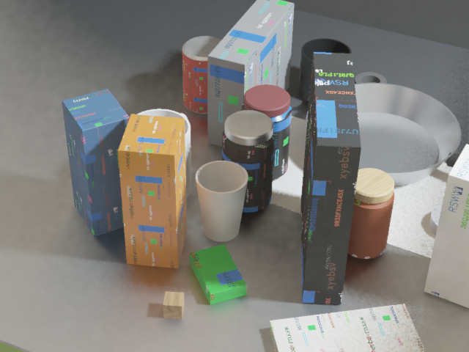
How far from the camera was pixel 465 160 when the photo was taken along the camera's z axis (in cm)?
110.0

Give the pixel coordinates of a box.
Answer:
(96, 158)

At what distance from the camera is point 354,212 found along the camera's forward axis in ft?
3.938

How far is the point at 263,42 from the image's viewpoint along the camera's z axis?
1384 millimetres

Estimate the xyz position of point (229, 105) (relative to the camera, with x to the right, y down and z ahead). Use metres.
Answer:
(-0.008, -0.108, 1.388)

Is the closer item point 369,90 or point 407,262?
point 407,262

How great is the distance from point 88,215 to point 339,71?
0.402 metres

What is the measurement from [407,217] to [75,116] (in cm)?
49.4

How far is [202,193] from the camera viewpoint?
1.220 meters

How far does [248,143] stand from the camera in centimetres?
123.8

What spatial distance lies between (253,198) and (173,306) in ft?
0.741

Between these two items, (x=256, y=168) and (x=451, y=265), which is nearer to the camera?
(x=451, y=265)

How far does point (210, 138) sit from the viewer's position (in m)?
1.442

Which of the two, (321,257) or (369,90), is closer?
(321,257)

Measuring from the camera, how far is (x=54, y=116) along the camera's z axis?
4.928 feet

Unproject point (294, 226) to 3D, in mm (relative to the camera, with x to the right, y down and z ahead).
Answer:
(85, 73, 1300)

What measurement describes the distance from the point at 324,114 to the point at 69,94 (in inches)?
24.51

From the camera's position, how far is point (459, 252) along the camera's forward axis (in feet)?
3.728
